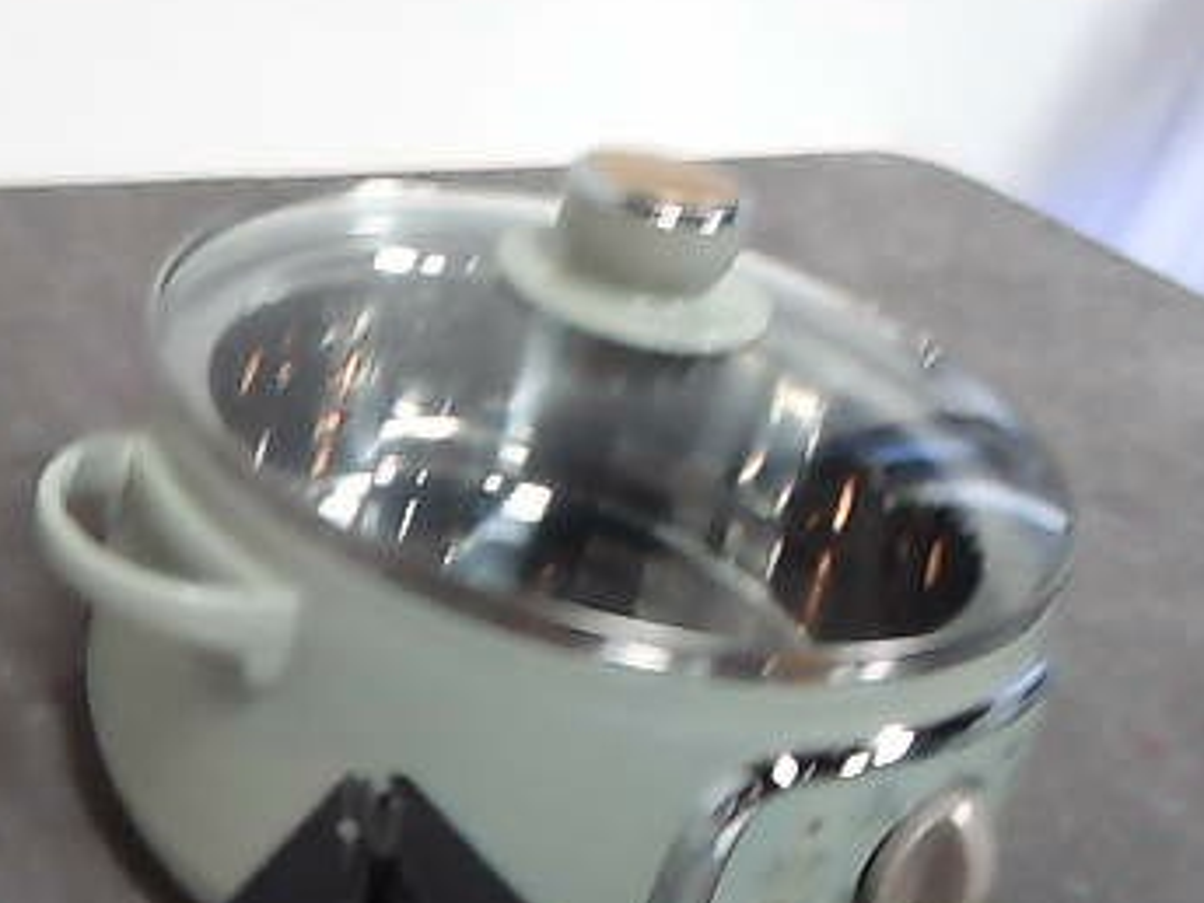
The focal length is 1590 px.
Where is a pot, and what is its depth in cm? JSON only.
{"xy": [537, 614], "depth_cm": 31.6}
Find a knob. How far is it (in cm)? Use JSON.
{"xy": [932, 866], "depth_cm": 35.3}
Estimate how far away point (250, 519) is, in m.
0.335
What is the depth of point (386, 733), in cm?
33.3
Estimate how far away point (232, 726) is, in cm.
35.6
